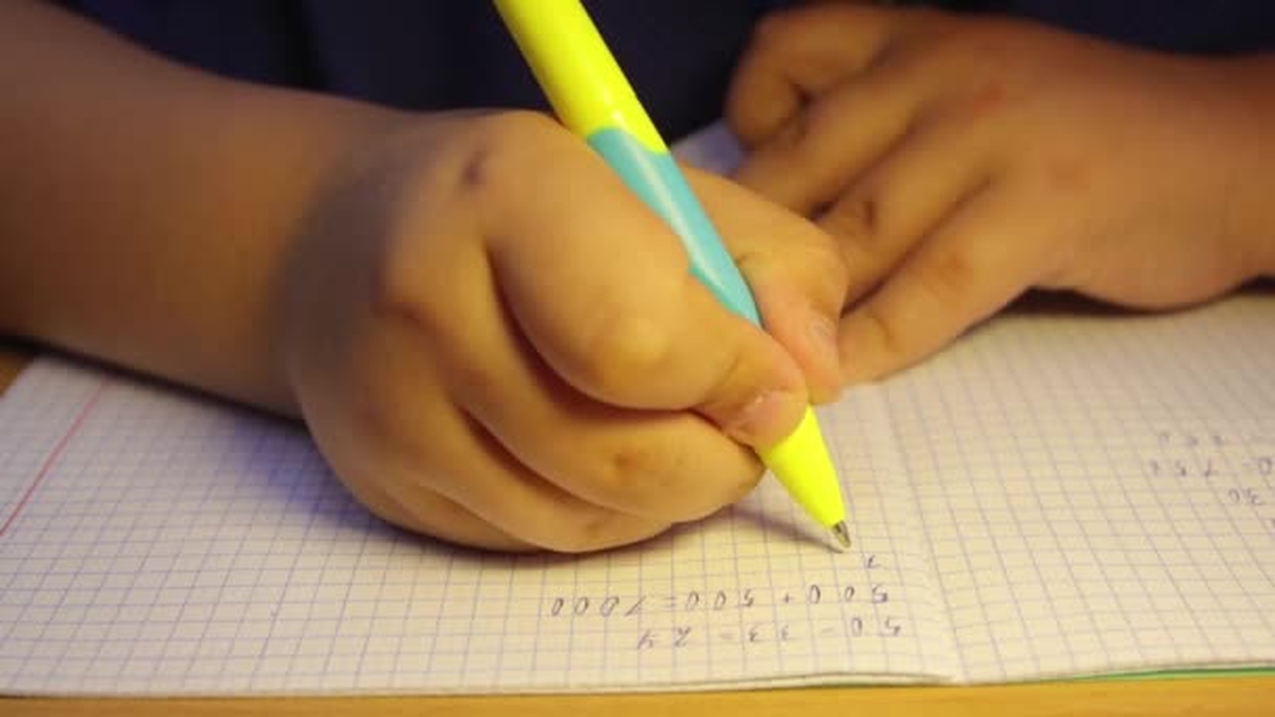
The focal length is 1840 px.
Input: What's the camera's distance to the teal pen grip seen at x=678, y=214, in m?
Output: ~0.312 m.
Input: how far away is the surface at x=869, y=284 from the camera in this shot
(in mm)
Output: ~410 mm.
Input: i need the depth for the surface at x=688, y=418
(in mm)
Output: ~313 mm.
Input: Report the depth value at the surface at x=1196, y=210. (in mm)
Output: ~414 mm.
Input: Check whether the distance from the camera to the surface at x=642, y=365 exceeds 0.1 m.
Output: Yes.
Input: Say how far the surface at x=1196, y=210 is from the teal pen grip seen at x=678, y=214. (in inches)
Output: ~6.2 in.
